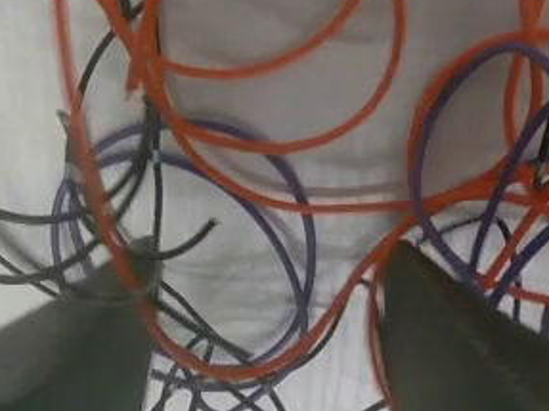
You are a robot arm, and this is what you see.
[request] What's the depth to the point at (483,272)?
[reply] roughly 0.164m
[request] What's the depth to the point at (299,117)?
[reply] roughly 0.157m
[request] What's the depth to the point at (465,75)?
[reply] roughly 0.141m
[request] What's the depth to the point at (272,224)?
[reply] roughly 0.172m
